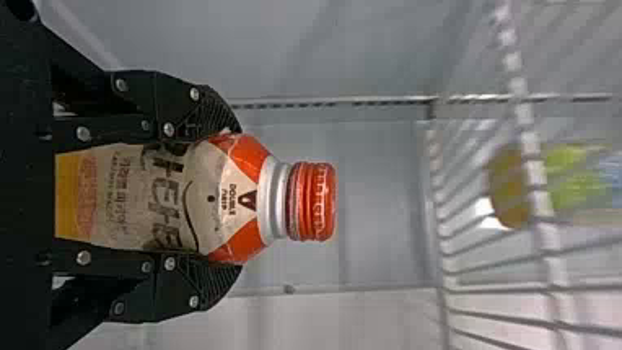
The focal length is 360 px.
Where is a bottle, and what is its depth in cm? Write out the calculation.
Location: (207, 199)
Edges: (196, 144), (196, 251)
Span in the image = 251 - 144 = 107 px
Physical span ≈ 4.6 cm
Distance = focal length * physical span / span in the image = 360 * 4.6 / 107 = 15.5 cm
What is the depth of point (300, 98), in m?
0.353
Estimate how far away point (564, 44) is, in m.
0.299
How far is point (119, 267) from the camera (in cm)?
11.2
